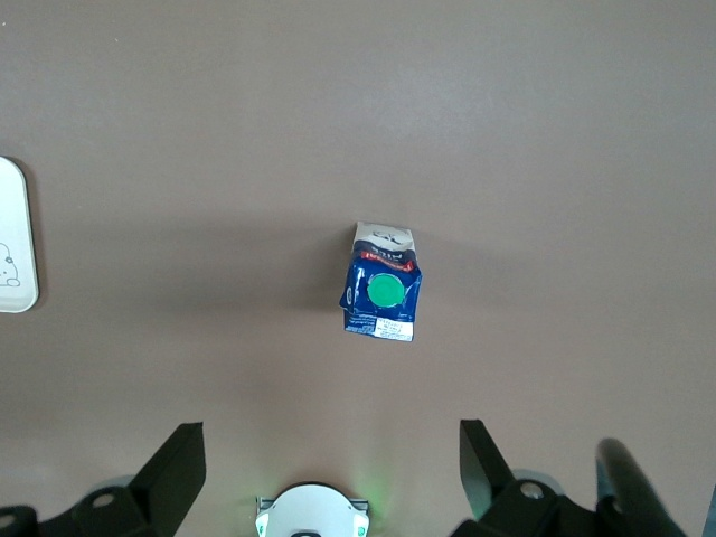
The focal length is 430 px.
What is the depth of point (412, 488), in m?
0.713
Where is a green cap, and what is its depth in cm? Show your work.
Location: (386, 291)
Opposite edges: (367, 290), (404, 290)
Apparent size = 404 - 367 = 37 px
Physical size ≈ 3.5 cm
Depth = focal length · physical size / apparent size = 430 · 3.5 / 37 = 40.7 cm
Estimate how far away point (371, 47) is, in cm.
53.8
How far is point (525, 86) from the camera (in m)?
0.551
